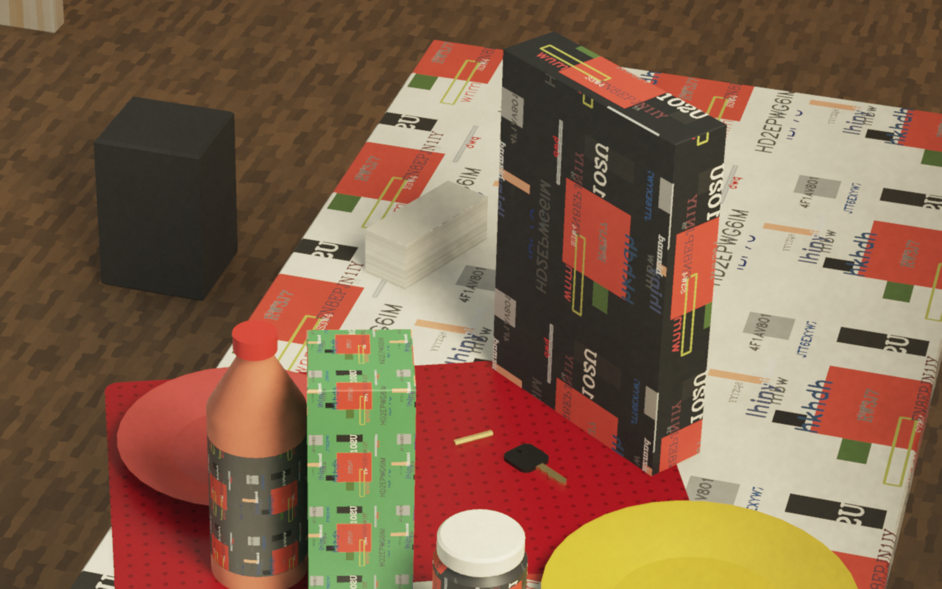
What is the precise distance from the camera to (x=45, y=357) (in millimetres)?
3287

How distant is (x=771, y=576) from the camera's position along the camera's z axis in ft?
6.18

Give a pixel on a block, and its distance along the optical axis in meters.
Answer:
(426, 234), 2.206 meters

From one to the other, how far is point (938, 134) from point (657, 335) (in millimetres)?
632

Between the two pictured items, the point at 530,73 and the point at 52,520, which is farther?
the point at 52,520

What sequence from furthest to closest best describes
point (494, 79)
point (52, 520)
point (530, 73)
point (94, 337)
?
point (94, 337)
point (52, 520)
point (494, 79)
point (530, 73)

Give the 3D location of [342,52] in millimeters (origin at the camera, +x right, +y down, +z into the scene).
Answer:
(-191, -359, 4009)

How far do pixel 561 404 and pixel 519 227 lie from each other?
0.463ft

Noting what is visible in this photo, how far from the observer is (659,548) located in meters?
1.91

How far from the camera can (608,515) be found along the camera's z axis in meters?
1.92

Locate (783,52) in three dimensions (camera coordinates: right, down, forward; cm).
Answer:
(46.8, -36.2, 404.4)

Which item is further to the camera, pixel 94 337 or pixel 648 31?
pixel 648 31

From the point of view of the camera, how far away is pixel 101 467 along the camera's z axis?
309.3 cm

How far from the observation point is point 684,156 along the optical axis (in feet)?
6.09

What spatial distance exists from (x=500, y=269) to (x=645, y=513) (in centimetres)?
24.4

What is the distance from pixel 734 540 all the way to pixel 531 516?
14.8 centimetres

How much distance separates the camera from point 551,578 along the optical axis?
1856 millimetres

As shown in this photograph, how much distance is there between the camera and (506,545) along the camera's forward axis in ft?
5.71
